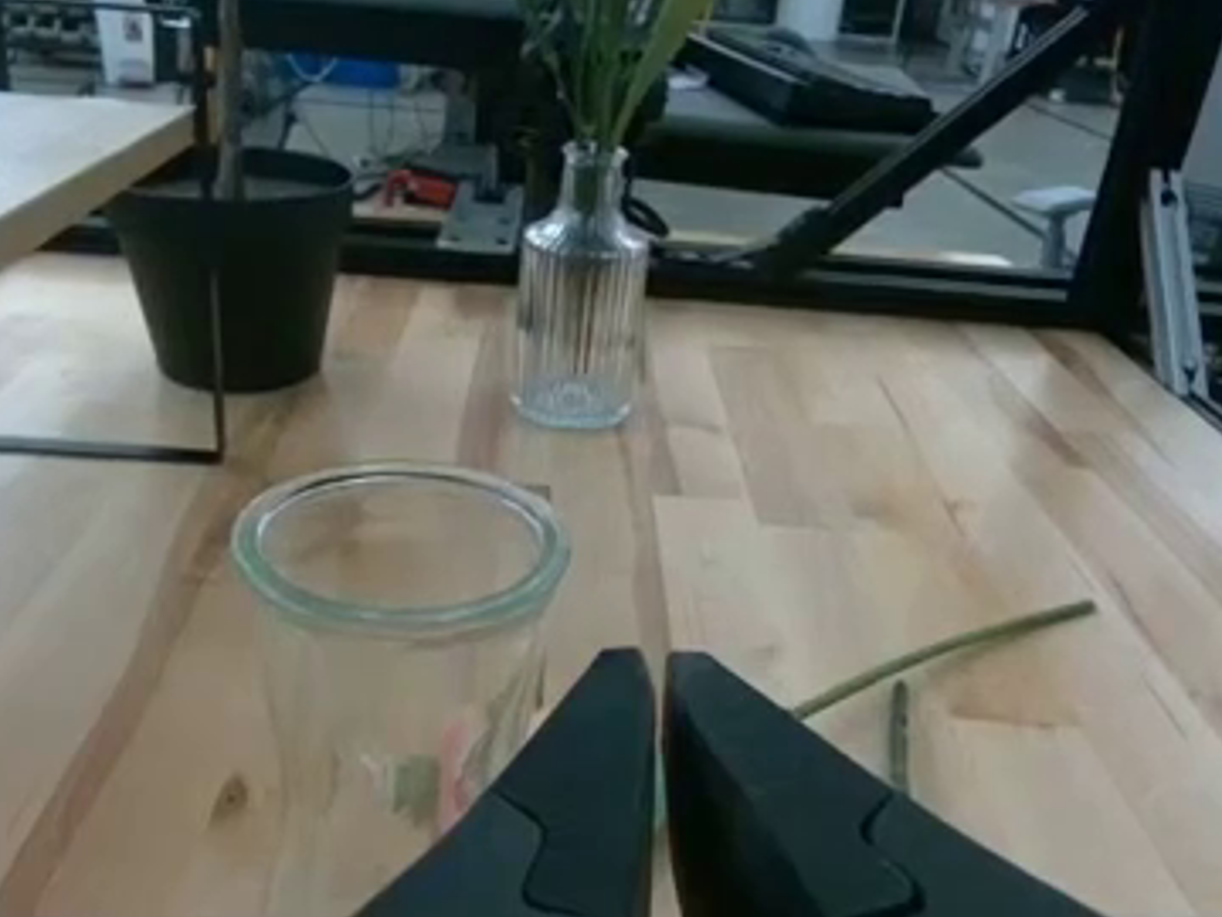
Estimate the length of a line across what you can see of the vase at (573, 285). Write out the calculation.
Real span ≈ 5.7 cm
Opposite edges: (520, 282), (642, 289)
Span in pixels = √((642 - 520)² + (289 - 282)²) = 122 px
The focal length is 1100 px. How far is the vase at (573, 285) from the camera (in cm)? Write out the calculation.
Distance = focal length × real span / span in pixels = 1100 × 5.7 / 122 = 51.4 cm
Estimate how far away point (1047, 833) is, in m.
0.308
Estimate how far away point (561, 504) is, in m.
0.455
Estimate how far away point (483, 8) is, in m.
0.958
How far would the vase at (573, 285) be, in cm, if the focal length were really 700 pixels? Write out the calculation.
Distance = focal length × real span / span in pixels = 700 × 5.7 / 122 = 32.7 cm
